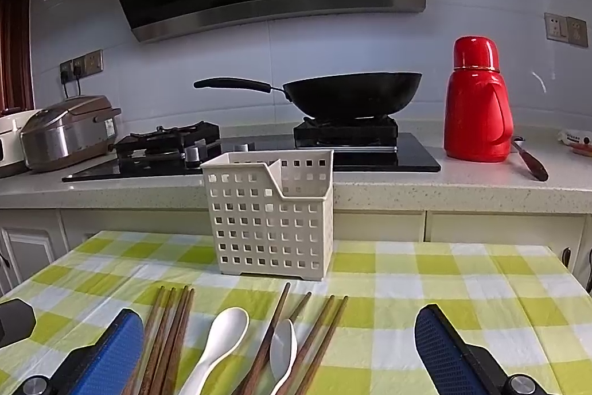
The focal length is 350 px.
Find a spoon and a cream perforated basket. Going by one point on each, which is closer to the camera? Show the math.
Spoon: pixel (226, 333), depth ~ 32.2 cm
Cream perforated basket: pixel (271, 201), depth ~ 40.5 cm
Comparison: 32.2 < 40.5
Closer: spoon
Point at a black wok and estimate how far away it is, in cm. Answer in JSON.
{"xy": [350, 95], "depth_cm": 61.8}
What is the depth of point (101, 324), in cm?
35.7
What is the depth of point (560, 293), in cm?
32.9
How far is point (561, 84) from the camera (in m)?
0.797
